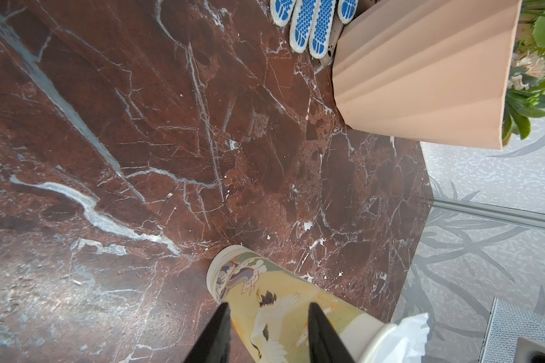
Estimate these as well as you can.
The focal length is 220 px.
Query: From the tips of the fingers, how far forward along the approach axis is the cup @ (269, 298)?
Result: about 0.056 metres
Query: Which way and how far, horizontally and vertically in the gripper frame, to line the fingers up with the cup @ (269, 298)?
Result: 0.001 metres right and 0.061 metres down
